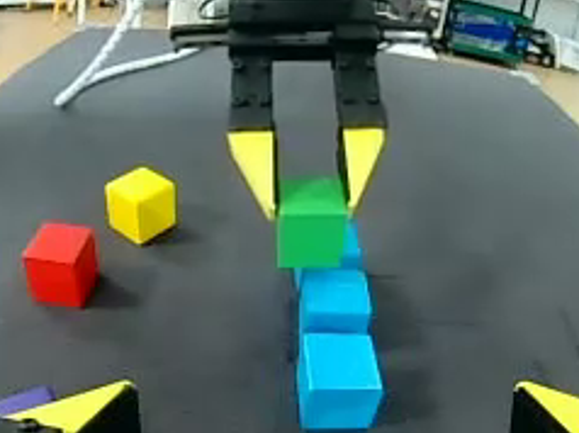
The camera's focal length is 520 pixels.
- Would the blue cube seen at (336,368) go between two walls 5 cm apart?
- yes
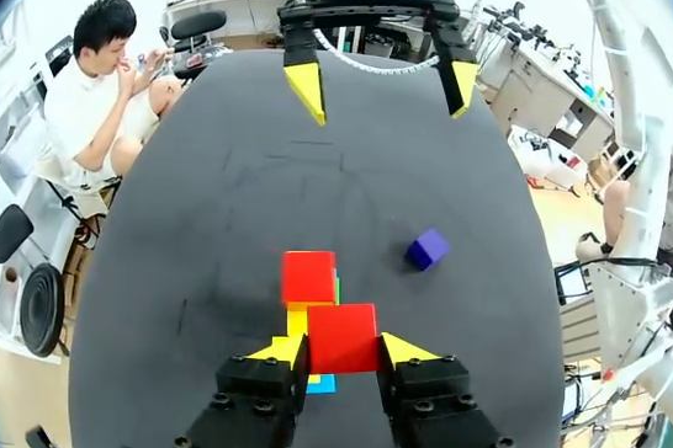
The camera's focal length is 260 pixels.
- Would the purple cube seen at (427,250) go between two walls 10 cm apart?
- yes
